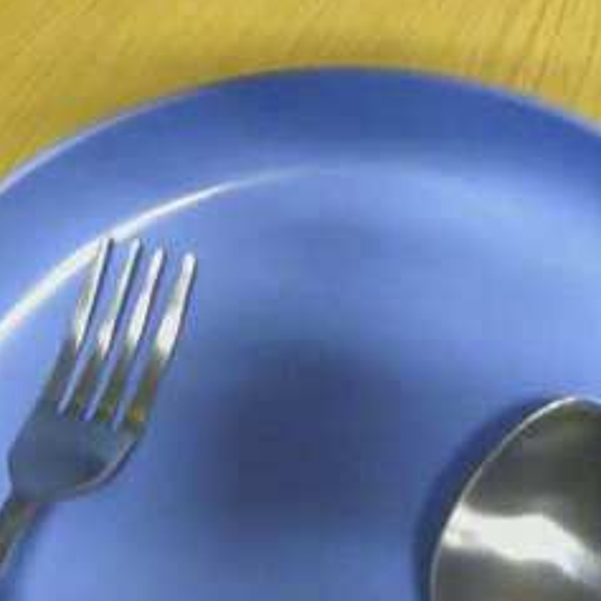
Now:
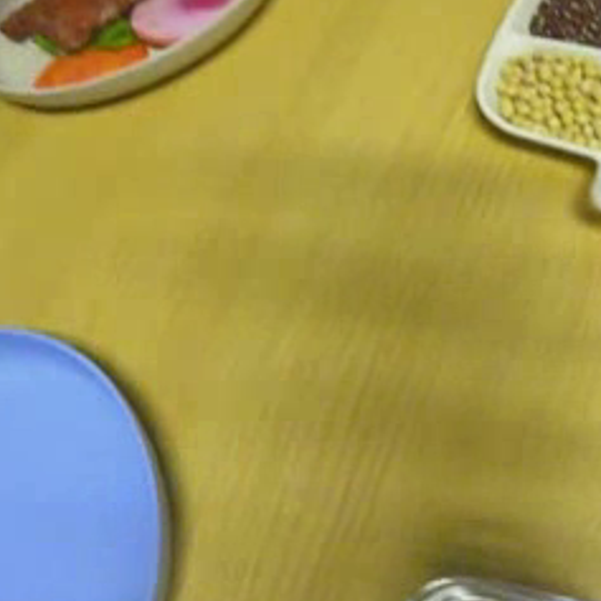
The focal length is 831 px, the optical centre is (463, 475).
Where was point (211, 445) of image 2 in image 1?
out of view
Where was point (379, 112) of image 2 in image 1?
out of view
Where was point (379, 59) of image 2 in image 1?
out of view
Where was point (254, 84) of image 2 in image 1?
out of view
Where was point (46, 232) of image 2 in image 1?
out of view
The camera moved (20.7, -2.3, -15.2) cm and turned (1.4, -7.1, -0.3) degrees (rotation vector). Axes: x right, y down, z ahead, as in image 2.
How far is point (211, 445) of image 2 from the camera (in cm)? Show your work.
In image 1: out of view, so can't triangulate
Depth ≈ 33.2 cm
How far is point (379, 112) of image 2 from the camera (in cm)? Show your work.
In image 1: out of view, so can't triangulate
Depth ≈ 36.8 cm
